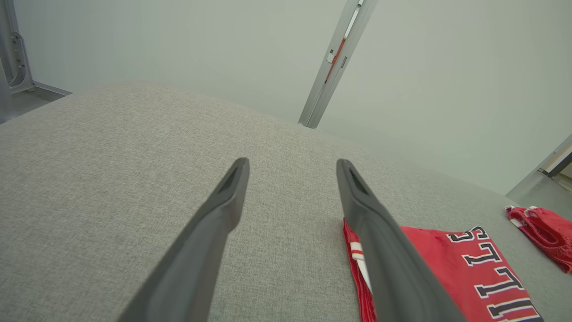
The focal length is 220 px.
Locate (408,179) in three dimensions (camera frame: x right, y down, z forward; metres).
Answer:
(0.232, 0.049, 0.411)

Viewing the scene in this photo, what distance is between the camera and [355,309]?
18.6 centimetres

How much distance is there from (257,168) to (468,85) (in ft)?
2.654

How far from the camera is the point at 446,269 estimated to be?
0.221 m

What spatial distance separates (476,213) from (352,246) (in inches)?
13.51

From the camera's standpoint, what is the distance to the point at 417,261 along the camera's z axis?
0.194 feet

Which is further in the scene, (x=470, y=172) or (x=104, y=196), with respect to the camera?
(x=470, y=172)

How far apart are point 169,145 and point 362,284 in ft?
0.865

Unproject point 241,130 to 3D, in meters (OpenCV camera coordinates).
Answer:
(-0.071, -0.037, 0.353)

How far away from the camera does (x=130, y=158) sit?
0.236 m

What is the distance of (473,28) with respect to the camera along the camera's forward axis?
618 millimetres

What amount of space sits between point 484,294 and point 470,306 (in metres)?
0.026

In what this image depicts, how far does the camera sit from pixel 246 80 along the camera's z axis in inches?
28.45

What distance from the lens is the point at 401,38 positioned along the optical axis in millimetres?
641

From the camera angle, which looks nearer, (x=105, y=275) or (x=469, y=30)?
(x=105, y=275)

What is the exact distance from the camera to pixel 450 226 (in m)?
0.326

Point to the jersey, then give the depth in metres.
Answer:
(447,255), 0.235 metres

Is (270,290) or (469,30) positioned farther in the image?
(469,30)
